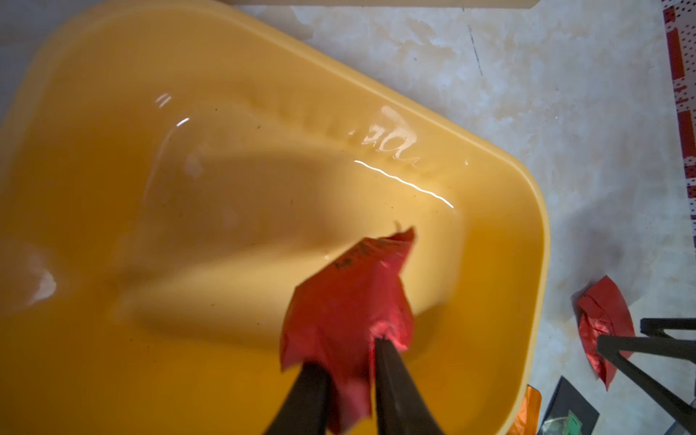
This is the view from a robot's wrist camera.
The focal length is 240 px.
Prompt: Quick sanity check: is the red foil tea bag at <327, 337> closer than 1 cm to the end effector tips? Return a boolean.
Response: false

